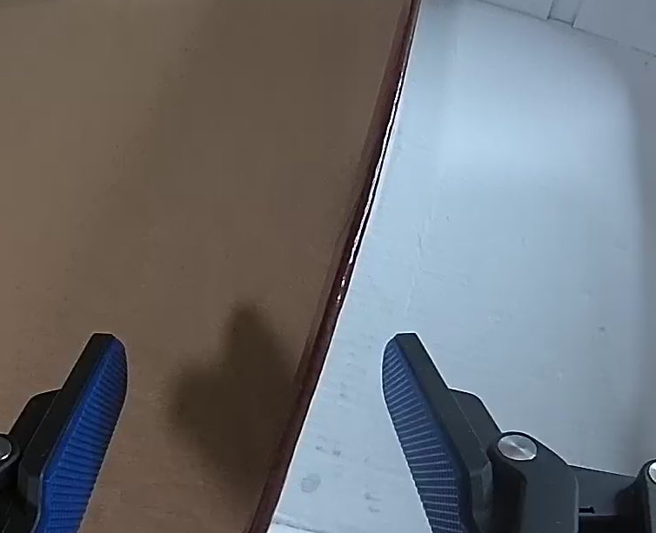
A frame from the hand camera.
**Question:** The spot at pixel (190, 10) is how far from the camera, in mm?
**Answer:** 276 mm.

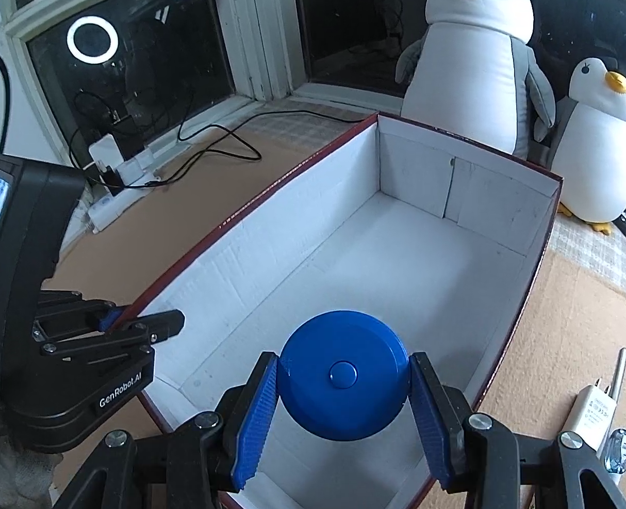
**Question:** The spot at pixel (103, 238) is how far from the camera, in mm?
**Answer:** 403 mm.

